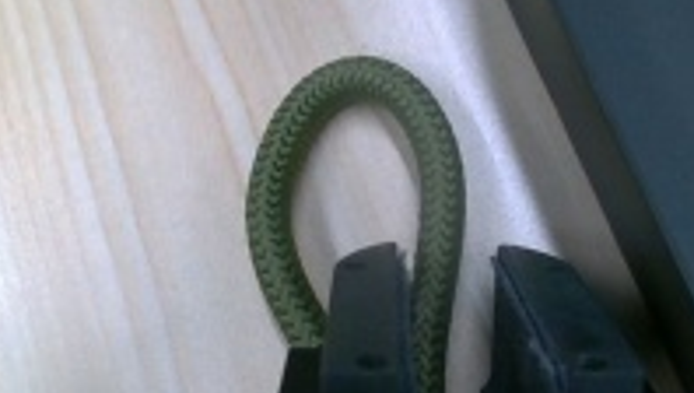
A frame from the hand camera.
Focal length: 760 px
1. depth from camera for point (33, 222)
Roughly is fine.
13 cm.
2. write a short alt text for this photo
a robot gripper reaches over a looped green cord on a pale wood-grain surface.
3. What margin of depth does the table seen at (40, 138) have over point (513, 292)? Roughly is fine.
It's 5 cm farther away.
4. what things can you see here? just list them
green braided cord, dark gripper fingers, pale wood-grain surface, dark object at the right edge
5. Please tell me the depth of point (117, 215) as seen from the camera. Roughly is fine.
It's roughly 13 cm from the lens.
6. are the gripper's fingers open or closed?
open
